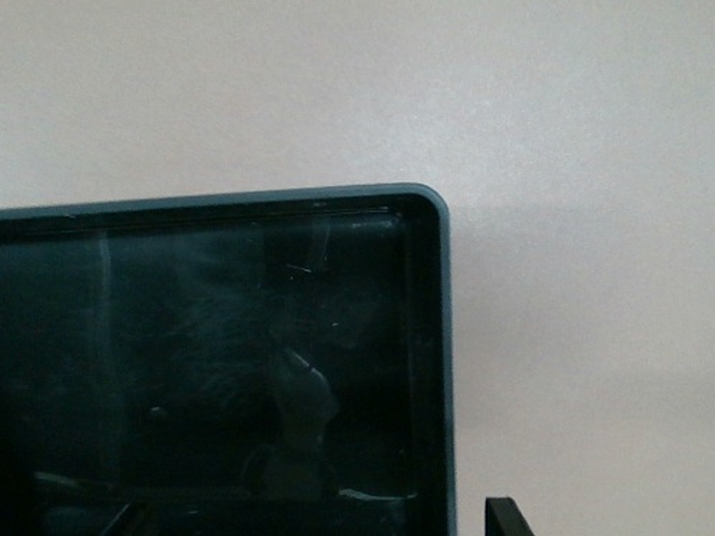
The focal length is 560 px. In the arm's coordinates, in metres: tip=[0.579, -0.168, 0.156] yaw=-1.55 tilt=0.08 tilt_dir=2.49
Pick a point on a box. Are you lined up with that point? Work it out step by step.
Box: pixel (227, 361)
Going straight down, the gripper lands at: (350, 362)
Gap right in the picture ≈ -0.072 m
Gap up in the picture ≈ 0.000 m
Picture right, in the arm's axes = (cos(yaw), sin(yaw)) = (cos(-1.55), sin(-1.55)) = (0.021, -1.000)
Picture up, in the arm's axes = (-sin(yaw), cos(yaw)) = (1.000, 0.021)
Move = gap right × picture right + gap up × picture up = -0.072 × (0.021, -1.000) + 0.000 × (1.000, 0.021) = (-0.002, 0.072) m
Target = tip + move = (0.579, -0.168) + (-0.002, 0.072) = (0.577, -0.096) m
Length of the move = √((-0.002)² + 0.072²) = 0.072 m
Lined up (within 0.02 m)? 0.072 ≥ 0.02, so no
